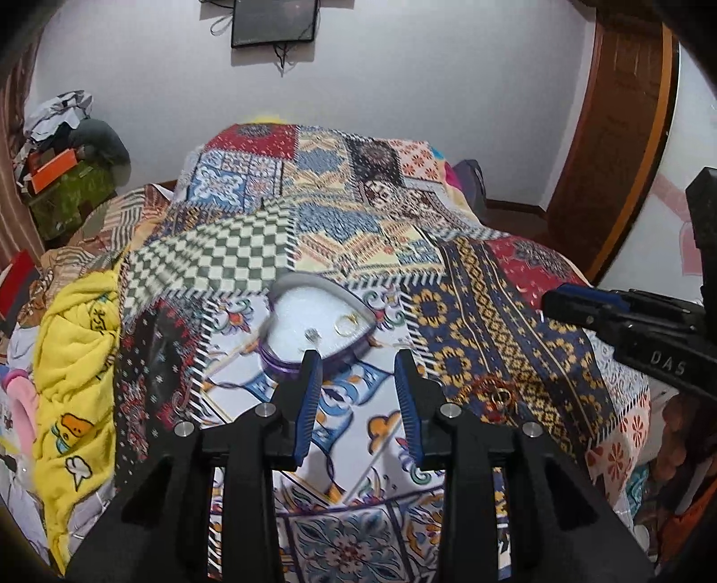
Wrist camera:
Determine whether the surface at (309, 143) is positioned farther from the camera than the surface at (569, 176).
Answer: no
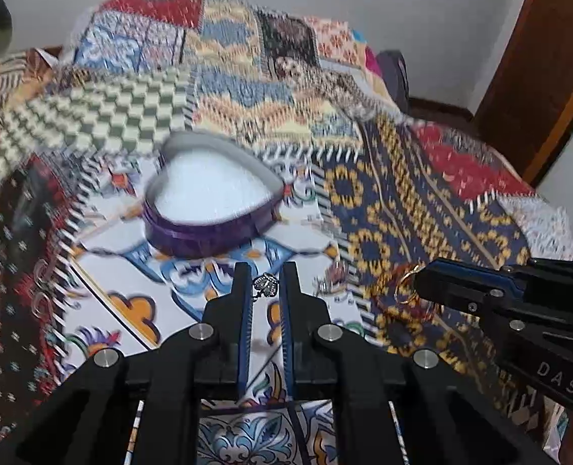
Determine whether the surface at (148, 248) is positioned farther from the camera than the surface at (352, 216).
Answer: no
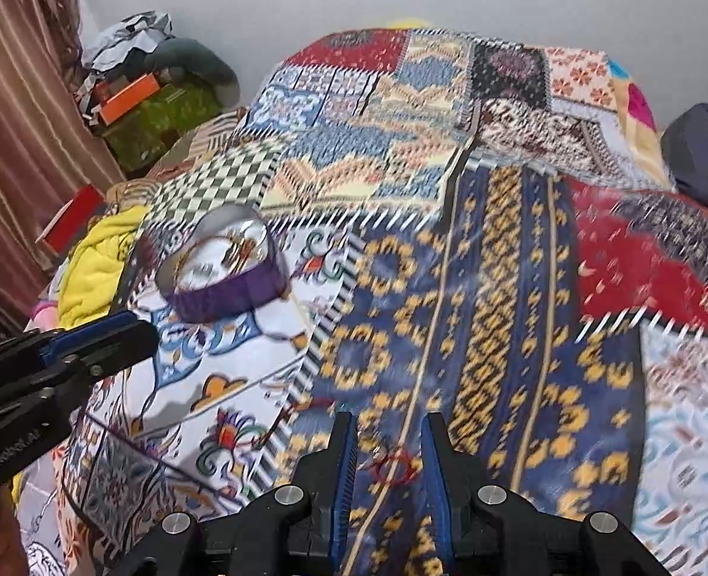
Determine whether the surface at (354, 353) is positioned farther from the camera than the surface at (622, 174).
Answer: no
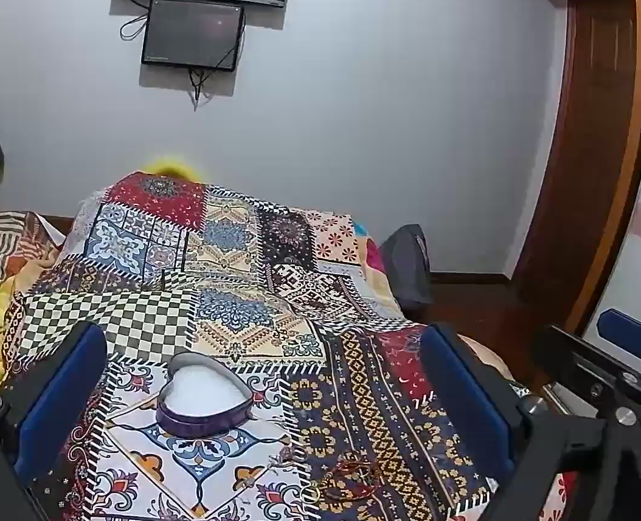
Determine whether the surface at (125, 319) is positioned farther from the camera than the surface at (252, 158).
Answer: no
